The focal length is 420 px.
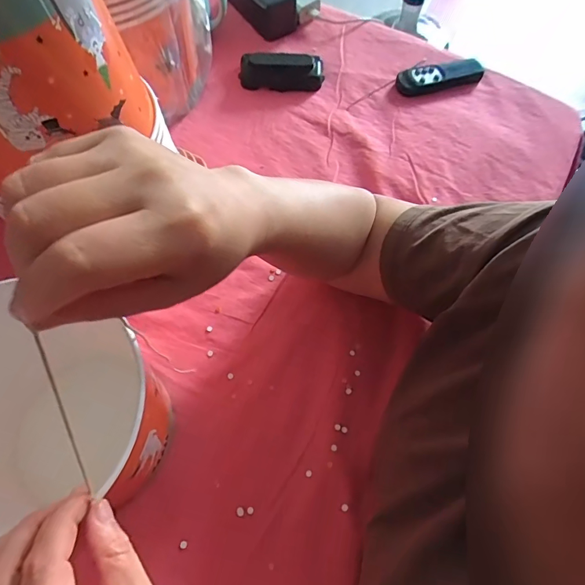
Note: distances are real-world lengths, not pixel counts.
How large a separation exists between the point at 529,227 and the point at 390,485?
0.196 metres

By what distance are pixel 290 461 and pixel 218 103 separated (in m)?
0.443

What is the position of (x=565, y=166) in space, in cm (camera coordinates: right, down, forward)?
(33.0, -15.2, 50.3)

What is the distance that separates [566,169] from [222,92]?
44.0cm

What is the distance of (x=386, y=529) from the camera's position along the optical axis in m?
0.275

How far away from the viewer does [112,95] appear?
0.282 meters

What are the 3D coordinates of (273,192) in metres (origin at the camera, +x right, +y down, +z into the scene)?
(-0.011, -0.059, 0.246)

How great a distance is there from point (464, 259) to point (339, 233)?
0.299 ft

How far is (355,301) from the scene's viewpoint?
16.16 inches

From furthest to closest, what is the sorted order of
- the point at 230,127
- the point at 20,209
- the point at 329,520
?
1. the point at 230,127
2. the point at 329,520
3. the point at 20,209

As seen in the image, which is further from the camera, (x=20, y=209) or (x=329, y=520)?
(x=329, y=520)

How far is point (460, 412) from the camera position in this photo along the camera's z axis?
0.875 feet

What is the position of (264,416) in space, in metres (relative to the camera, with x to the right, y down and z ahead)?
(-0.025, 0.111, 0.371)

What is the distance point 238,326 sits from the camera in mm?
406

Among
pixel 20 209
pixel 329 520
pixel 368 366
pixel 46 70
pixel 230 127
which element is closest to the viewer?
pixel 20 209

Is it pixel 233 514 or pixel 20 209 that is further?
pixel 233 514

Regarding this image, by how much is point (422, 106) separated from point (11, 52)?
455 millimetres

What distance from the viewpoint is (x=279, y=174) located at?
1.613ft

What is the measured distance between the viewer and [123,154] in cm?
15.5

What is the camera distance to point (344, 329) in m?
0.404

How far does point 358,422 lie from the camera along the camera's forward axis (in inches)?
14.26

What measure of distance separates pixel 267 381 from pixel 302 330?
0.195 feet

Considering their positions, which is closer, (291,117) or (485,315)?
(485,315)
